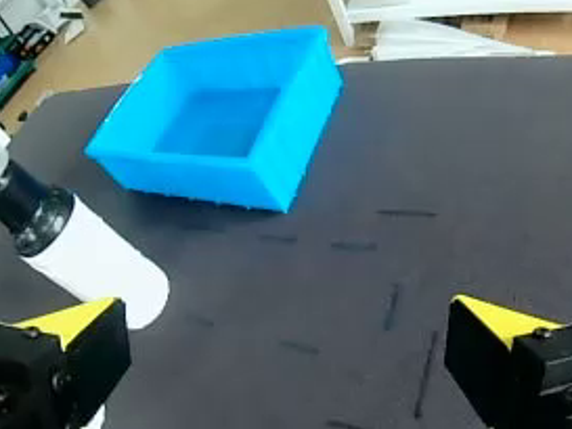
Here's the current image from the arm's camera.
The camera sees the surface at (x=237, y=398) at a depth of two hundred ninety-five millimetres.
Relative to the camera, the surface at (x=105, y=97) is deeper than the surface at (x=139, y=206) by two hundred eight millimetres.
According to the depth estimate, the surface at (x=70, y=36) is three thousand five hundred fifty-three millimetres from the camera.
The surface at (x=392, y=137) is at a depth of three hundred seventy millimetres.
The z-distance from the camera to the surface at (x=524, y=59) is three hundred fifty-three millimetres.
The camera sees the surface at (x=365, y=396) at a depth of two hundred sixty-two millimetres.
